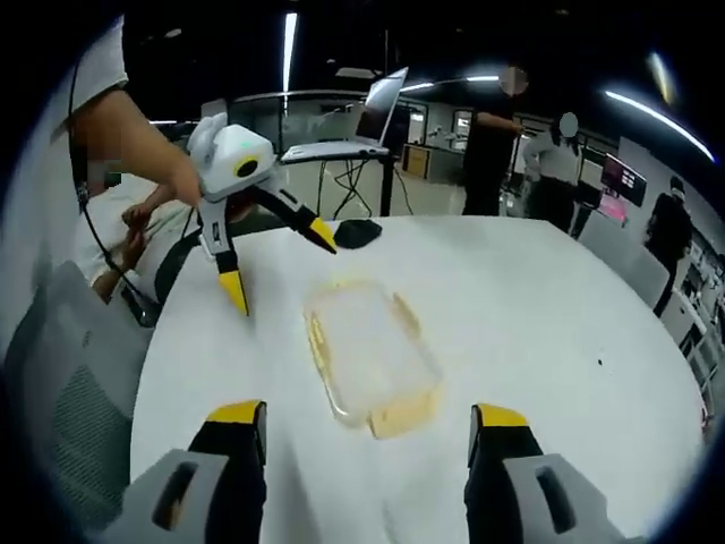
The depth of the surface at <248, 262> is 36.7 centimeters.
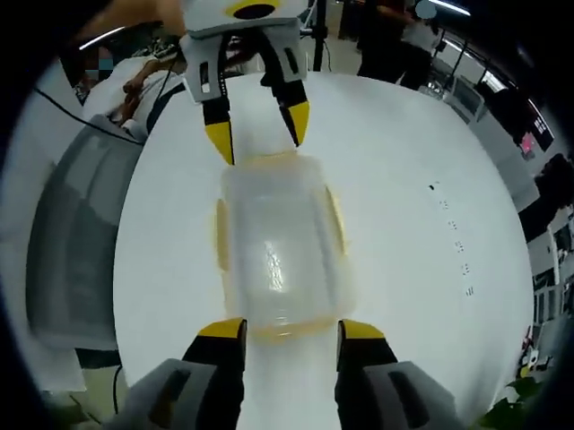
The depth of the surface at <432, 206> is 26.6 centimeters.
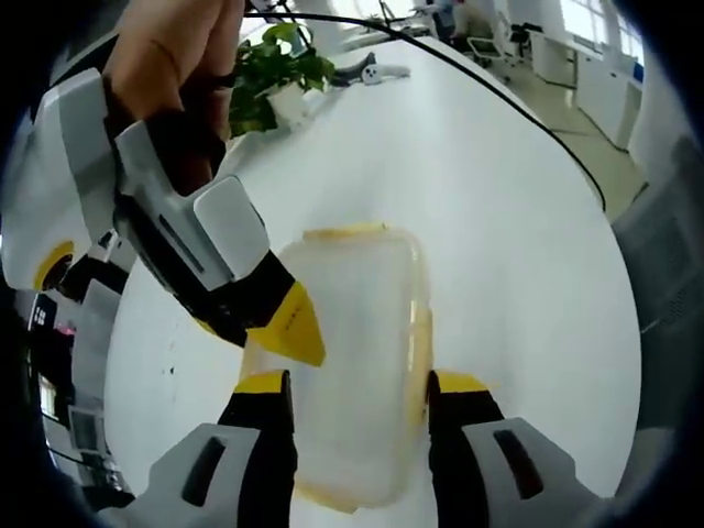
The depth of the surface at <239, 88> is 32.0 centimeters.
